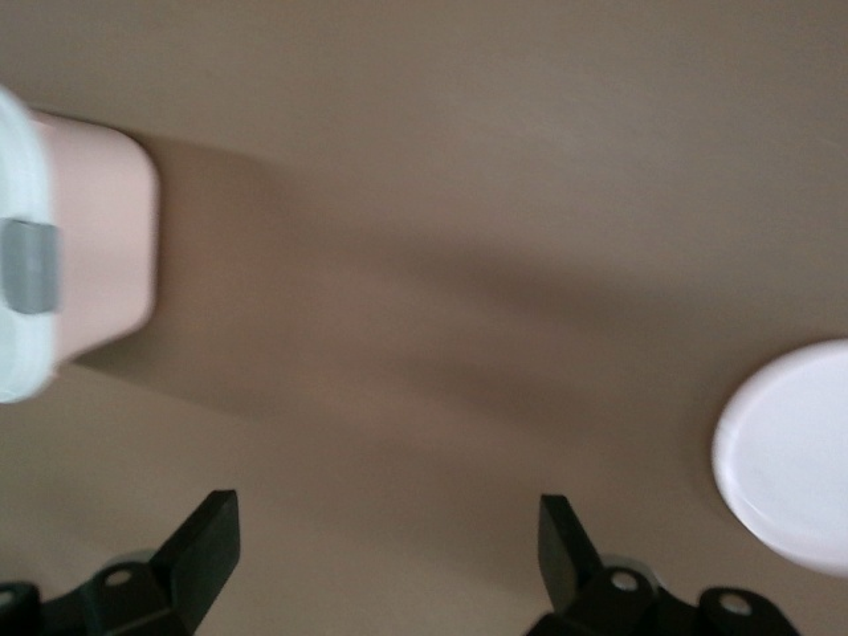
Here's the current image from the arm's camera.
the pink plate near (795,457) from gripper fingertips:
395 mm
